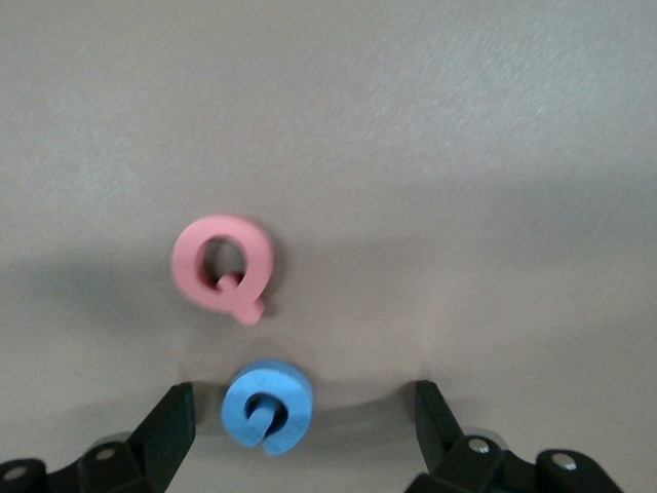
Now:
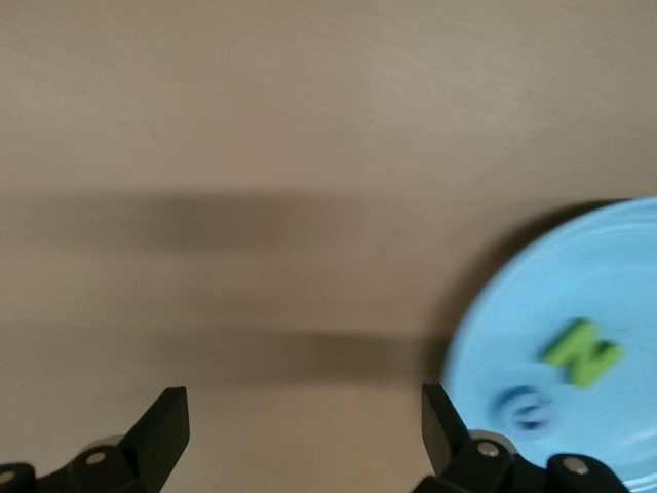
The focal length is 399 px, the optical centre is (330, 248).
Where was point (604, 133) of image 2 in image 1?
out of view
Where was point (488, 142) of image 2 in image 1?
out of view
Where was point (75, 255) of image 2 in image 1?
[512, 191]
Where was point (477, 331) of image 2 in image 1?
out of view
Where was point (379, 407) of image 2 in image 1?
out of view
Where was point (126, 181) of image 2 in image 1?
[594, 56]
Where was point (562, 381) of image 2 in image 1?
out of view
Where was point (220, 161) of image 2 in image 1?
out of view
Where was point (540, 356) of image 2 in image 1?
out of view
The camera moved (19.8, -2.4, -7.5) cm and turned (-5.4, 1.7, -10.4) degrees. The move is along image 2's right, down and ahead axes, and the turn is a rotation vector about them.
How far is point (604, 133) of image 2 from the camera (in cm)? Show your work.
Same point in image 1: out of view, so can't triangulate
Depth ~ 19.3 cm
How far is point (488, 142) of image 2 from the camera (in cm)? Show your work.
Same point in image 1: out of view, so can't triangulate
Depth ~ 19.5 cm
